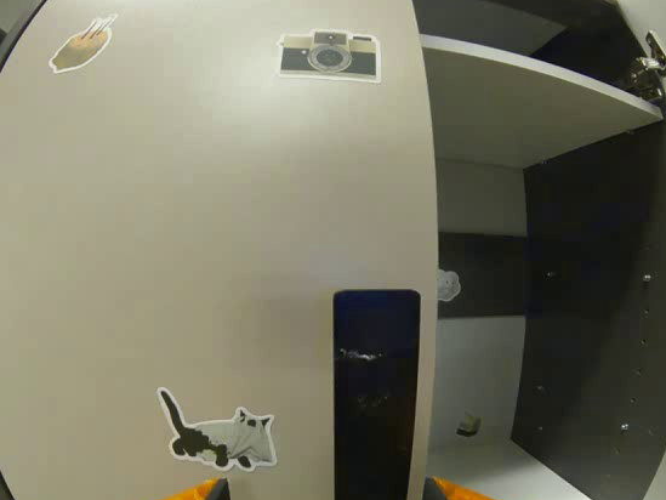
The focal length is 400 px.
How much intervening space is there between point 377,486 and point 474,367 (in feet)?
1.29

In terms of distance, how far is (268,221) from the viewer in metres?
0.16

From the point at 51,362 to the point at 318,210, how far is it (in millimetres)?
152

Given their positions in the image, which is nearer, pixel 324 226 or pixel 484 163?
pixel 324 226

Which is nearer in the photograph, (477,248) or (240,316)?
(240,316)

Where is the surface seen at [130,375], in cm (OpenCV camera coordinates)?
(-9.2, 6.0, 14.8)

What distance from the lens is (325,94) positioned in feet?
0.56

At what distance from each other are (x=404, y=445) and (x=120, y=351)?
12.9 centimetres

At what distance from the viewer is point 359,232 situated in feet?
0.54

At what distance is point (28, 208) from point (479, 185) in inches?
19.29

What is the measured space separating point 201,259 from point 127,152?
0.231ft

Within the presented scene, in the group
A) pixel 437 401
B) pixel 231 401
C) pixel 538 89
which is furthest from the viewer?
pixel 437 401

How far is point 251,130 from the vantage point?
16.6 centimetres

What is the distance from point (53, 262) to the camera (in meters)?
0.15

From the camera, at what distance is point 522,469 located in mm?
368

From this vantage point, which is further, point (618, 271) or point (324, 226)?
point (618, 271)

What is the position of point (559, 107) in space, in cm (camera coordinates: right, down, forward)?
(19.6, -15.3, 28.0)

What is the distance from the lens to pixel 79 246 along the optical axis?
5.98 inches

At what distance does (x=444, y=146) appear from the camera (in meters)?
0.43

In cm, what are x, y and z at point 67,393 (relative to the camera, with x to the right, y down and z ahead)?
(-13.0, 7.2, 14.3)

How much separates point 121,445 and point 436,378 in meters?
0.41

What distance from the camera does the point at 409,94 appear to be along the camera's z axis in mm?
176

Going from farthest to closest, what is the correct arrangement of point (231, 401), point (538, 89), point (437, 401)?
point (437, 401) → point (538, 89) → point (231, 401)
